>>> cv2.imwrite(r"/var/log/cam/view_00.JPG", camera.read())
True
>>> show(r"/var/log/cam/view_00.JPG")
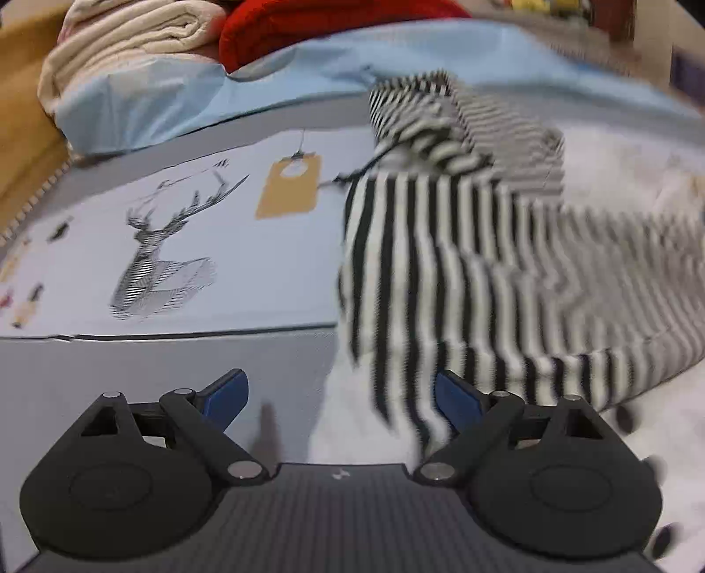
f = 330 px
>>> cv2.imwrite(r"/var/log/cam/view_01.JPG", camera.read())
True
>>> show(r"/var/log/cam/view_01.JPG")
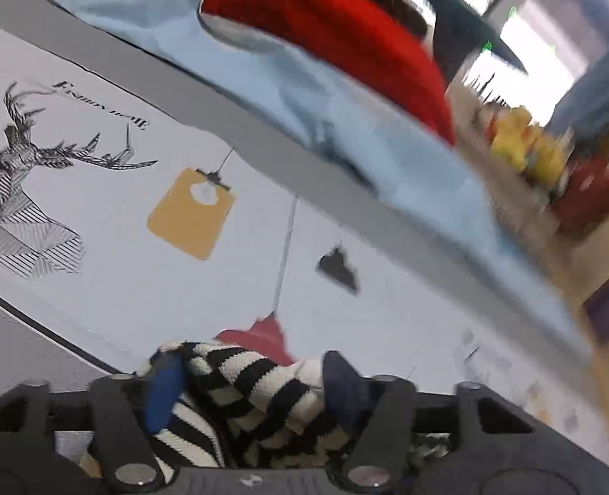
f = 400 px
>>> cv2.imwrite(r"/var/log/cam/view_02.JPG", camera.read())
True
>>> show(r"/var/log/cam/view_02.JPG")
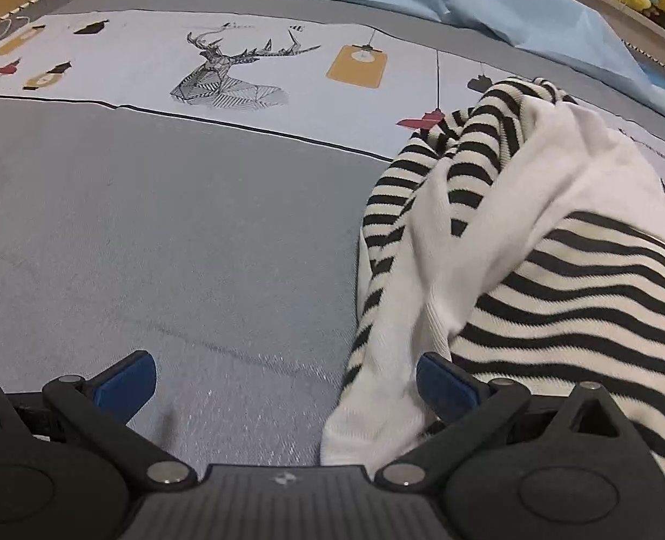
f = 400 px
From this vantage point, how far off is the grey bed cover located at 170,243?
Approximately 25.5 centimetres
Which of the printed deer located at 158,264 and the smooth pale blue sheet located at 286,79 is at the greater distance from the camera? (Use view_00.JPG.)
The smooth pale blue sheet
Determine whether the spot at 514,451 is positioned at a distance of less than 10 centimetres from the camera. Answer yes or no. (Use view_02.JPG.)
Yes
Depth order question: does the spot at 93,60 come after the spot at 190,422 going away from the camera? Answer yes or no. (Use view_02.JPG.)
Yes
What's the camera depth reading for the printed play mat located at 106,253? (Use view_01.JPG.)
Approximately 26.5 centimetres
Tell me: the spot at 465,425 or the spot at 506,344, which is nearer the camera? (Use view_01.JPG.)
The spot at 465,425
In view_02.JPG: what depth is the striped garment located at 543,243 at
Approximately 18.4 centimetres
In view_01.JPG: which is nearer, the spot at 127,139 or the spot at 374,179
The spot at 127,139
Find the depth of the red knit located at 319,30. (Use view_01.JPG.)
Approximately 62.9 centimetres
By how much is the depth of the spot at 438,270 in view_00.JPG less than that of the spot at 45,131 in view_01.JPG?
11.3 centimetres
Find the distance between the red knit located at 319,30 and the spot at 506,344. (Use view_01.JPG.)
Approximately 63.6 centimetres
